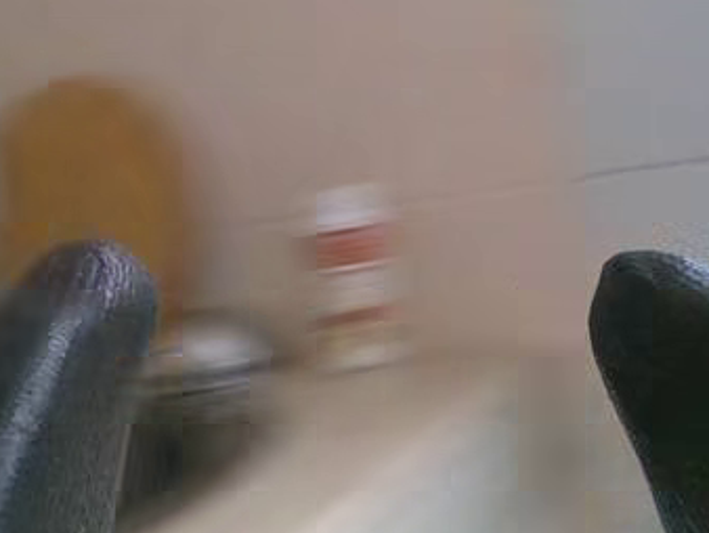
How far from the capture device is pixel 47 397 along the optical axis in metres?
0.069

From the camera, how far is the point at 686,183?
1.897 ft

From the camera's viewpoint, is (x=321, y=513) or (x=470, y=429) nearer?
(x=321, y=513)

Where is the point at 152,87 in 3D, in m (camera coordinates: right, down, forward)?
(-0.193, -0.170, 0.795)

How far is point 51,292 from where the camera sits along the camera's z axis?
0.267ft

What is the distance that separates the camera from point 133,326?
93 mm

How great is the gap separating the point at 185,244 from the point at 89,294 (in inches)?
27.59

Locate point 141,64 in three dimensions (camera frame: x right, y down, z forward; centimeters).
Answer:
(-20.4, -19.3, 79.6)

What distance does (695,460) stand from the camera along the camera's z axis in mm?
82

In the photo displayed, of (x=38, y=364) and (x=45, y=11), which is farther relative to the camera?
(x=45, y=11)

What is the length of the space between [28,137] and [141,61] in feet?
0.462

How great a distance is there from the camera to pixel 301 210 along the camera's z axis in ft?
2.484

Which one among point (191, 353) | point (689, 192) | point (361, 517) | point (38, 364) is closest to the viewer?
point (38, 364)

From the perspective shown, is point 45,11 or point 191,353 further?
point 45,11

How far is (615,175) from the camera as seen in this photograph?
60.7 cm

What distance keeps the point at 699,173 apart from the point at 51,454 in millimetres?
570

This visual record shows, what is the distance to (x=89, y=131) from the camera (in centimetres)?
80.3

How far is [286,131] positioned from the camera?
2.485 ft

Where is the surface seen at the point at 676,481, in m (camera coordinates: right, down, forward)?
(0.031, 0.021, 0.086)

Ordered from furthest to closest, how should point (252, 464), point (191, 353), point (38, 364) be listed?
point (191, 353)
point (252, 464)
point (38, 364)

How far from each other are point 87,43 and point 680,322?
2.696 feet

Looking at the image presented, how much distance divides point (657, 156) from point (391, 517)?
1.150ft

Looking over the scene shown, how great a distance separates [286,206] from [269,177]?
0.101 ft
